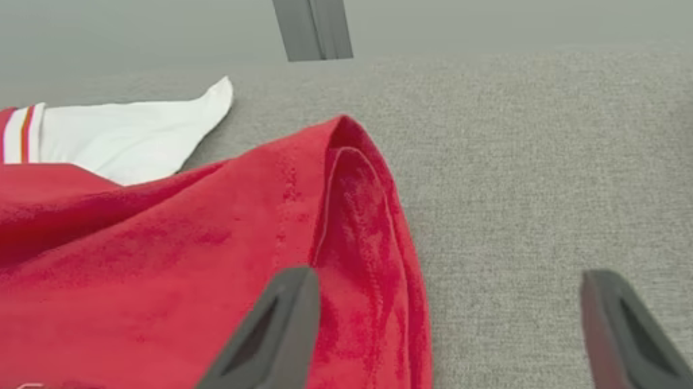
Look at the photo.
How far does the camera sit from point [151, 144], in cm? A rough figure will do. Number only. 33
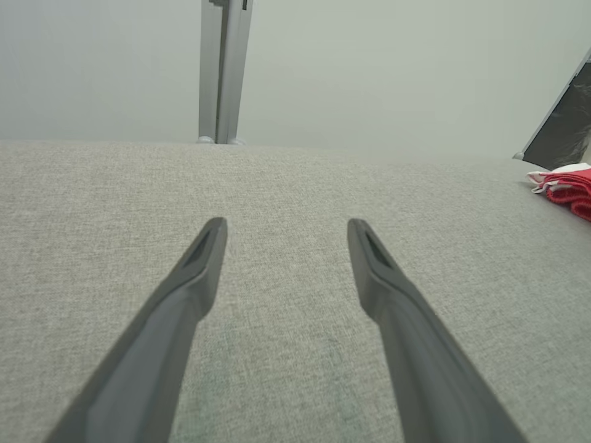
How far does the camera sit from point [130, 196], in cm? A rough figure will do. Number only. 19
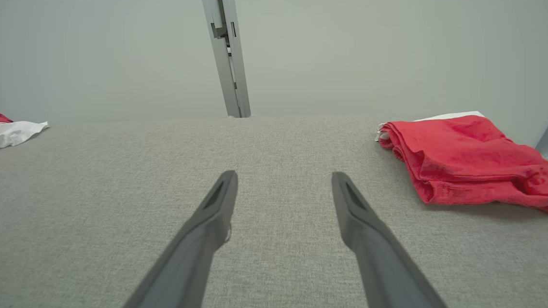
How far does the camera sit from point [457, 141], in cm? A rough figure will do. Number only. 24
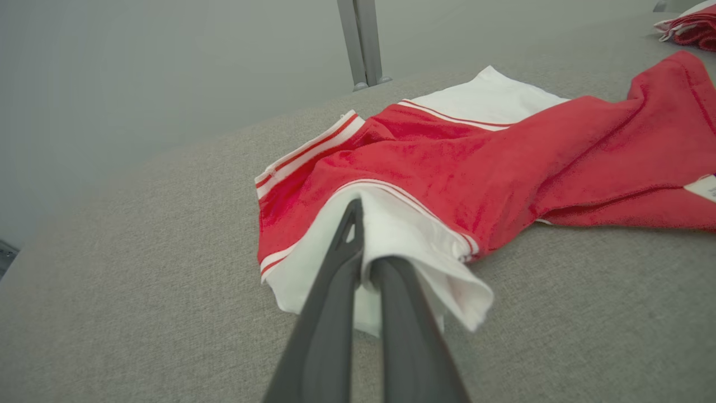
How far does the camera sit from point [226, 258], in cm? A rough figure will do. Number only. 21
